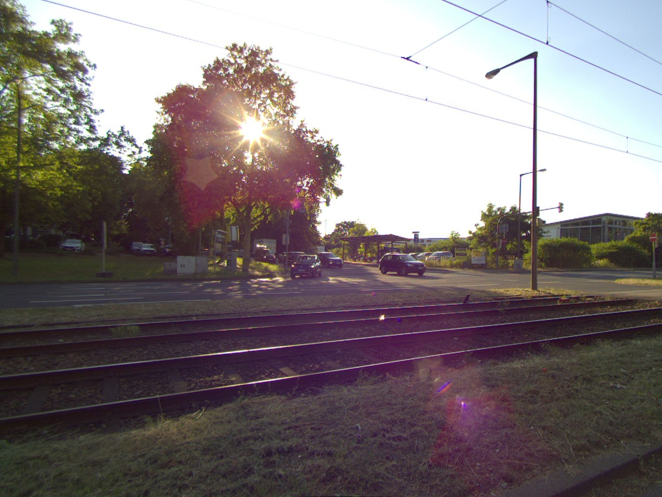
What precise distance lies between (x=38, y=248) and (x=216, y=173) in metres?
20.7

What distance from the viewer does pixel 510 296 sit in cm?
1473

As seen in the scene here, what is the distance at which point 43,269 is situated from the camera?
2491cm

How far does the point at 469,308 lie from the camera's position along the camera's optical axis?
421 inches

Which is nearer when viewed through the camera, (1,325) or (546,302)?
(1,325)

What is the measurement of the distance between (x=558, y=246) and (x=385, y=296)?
4488 cm

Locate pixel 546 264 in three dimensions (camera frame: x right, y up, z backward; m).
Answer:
(25.10, -1.80, -46.61)

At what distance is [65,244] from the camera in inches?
1754

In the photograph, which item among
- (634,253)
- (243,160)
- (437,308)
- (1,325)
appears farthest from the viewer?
(634,253)

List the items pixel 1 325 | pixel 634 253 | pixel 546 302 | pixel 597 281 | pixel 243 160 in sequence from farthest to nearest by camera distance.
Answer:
1. pixel 634 253
2. pixel 243 160
3. pixel 597 281
4. pixel 546 302
5. pixel 1 325

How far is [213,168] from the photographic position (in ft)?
122

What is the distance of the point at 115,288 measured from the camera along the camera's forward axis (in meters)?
16.9

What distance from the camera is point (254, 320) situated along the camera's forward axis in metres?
9.44

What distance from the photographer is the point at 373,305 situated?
38.8 ft

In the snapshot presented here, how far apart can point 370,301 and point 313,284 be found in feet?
26.1

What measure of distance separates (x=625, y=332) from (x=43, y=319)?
38.6ft

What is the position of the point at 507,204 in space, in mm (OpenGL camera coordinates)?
(19714, 4732, -44977)

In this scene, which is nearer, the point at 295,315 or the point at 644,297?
the point at 295,315

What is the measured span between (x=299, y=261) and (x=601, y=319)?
2075 centimetres

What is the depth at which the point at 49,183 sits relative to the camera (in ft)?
98.3

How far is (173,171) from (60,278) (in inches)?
751

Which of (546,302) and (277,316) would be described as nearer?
(277,316)

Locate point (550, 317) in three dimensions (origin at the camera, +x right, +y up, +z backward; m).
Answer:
(5.20, -1.57, -9.45)
